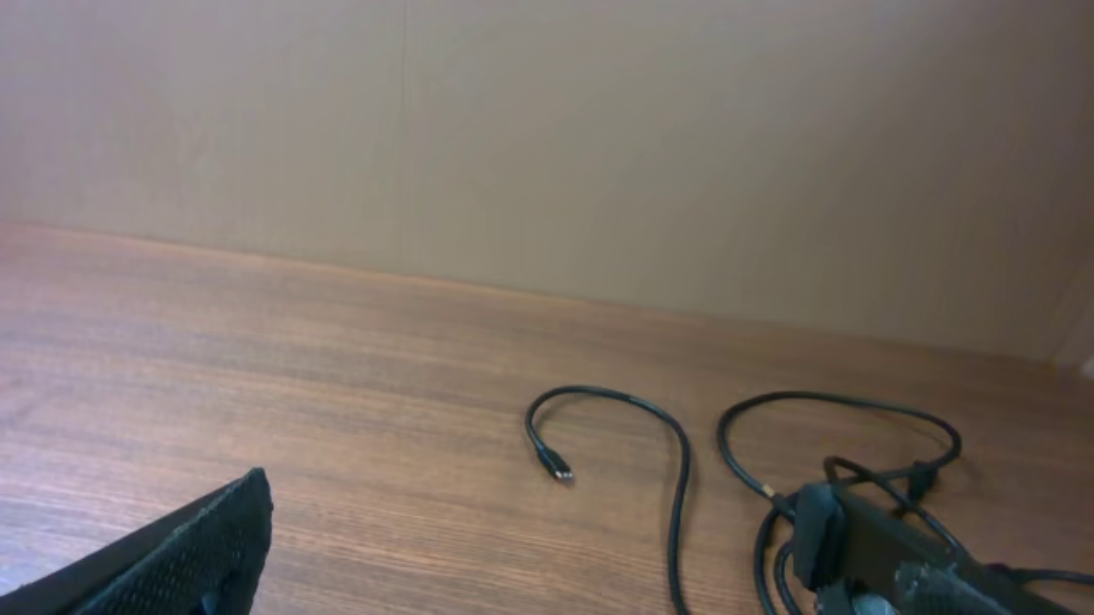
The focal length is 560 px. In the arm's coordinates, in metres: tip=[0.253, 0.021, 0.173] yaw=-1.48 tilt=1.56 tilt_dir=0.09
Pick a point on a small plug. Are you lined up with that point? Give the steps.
Small plug: at (552, 462)
Spot straight below the gripper: below the image
Offset right in the image ≈ 0.026 m
Offset up in the image ≈ 0.225 m
Image right, in the arm's axes = (cos(yaw), sin(yaw)) = (cos(-1.48), sin(-1.48)) = (0.091, -0.996)
Image up, in the arm's axes = (-sin(yaw), cos(yaw)) = (0.996, 0.091)
Move = offset right × image right + offset up × image up = 0.026 × (0.091, -0.996) + 0.225 × (0.996, 0.091) = (0.226, -0.005) m
Goal = tip + move = (0.253, 0.021) + (0.226, -0.005) = (0.479, 0.016) m
Length of the move = √(0.226² + (-0.005)²) = 0.226 m
Lined up (within 0.02 m)? 0.226 ≥ 0.02, so no
